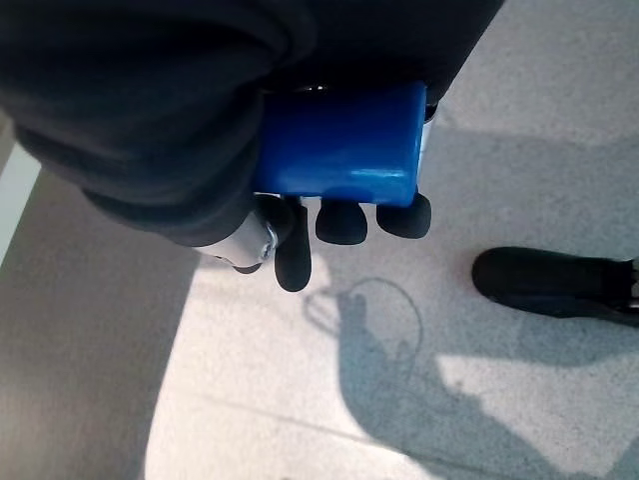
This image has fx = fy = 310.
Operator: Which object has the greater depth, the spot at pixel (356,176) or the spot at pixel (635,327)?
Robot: the spot at pixel (635,327)
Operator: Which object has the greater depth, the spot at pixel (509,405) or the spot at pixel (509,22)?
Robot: the spot at pixel (509,22)
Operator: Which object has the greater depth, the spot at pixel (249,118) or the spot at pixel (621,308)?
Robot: the spot at pixel (621,308)
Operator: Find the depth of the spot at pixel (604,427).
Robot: around 34.5 centimetres
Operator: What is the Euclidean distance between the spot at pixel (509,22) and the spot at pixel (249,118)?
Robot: around 59.1 centimetres
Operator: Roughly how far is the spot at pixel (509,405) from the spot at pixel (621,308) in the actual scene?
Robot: around 15.5 centimetres
